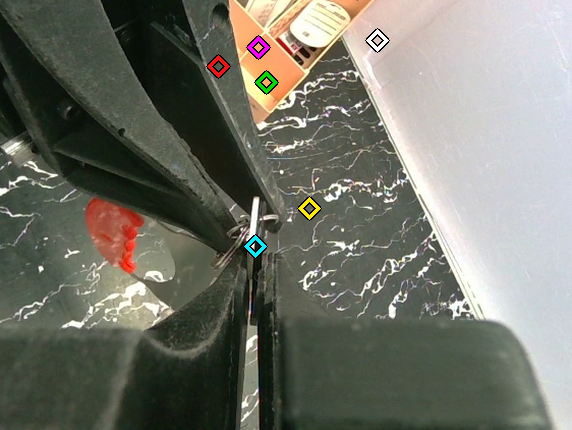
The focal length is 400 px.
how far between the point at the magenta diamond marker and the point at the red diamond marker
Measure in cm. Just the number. 49.0
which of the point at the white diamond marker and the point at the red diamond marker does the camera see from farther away point at the white diamond marker
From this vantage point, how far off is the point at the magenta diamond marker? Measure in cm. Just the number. 57.7
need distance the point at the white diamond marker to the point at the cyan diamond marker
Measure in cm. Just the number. 72.0
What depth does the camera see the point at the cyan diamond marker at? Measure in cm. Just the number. 13.4
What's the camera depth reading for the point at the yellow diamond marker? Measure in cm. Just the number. 62.8
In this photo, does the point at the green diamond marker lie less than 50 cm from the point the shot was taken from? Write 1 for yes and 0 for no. 0
